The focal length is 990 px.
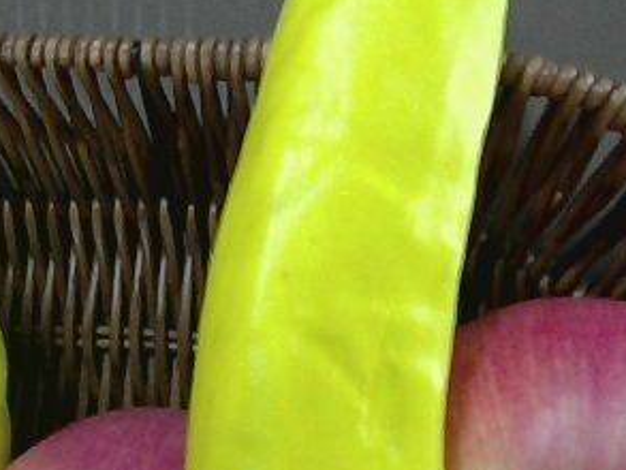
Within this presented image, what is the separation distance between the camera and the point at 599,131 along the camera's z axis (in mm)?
186

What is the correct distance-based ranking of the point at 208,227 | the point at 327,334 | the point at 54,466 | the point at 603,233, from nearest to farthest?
the point at 327,334, the point at 54,466, the point at 603,233, the point at 208,227

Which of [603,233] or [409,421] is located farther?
[603,233]

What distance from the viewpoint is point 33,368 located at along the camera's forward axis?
23.9 cm

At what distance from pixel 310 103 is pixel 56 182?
10.5 centimetres

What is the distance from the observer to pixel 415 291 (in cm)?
14.1

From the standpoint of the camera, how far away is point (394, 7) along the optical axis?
0.15 metres

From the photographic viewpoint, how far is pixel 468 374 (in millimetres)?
161

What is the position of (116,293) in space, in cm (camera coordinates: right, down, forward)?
(-4.7, 1.4, 23.5)

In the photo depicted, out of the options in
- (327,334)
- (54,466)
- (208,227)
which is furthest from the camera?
(208,227)

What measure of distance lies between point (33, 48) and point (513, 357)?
112mm

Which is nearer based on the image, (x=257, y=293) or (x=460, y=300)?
(x=257, y=293)

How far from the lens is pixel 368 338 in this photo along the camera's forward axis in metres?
0.14

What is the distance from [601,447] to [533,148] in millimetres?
66

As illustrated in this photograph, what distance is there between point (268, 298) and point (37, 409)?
122 millimetres

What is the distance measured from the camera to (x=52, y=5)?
9.55 inches

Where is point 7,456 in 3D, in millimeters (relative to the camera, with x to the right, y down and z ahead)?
(-65, 47, 210)

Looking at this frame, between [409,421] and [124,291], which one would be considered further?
[124,291]

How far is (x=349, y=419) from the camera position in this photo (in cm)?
13.6

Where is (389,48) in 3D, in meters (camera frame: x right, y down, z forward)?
(0.012, -0.028, 0.147)

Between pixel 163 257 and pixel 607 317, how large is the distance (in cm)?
10.7

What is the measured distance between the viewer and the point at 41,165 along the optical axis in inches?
8.87

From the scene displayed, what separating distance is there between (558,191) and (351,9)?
0.07 m
